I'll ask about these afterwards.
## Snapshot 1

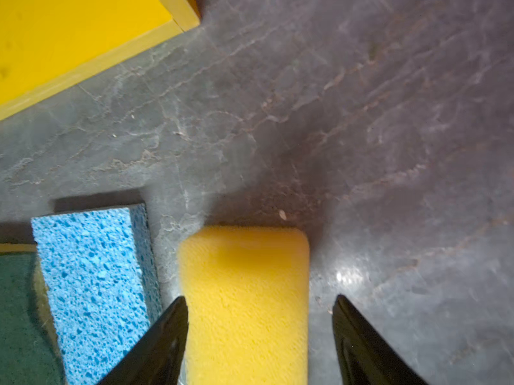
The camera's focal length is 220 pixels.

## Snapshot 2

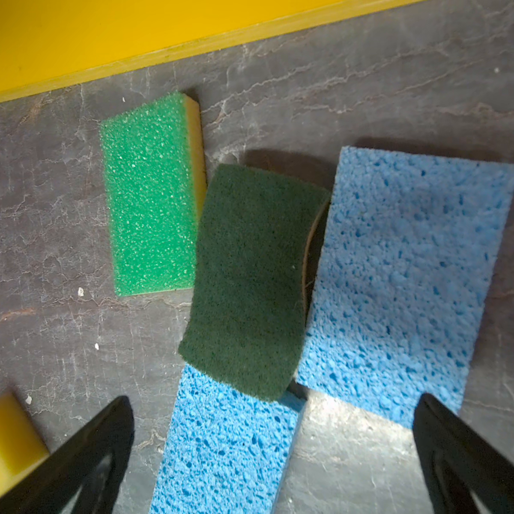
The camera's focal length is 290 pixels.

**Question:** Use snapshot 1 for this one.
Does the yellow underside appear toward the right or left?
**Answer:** Left

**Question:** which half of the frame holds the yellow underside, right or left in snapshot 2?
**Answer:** Left

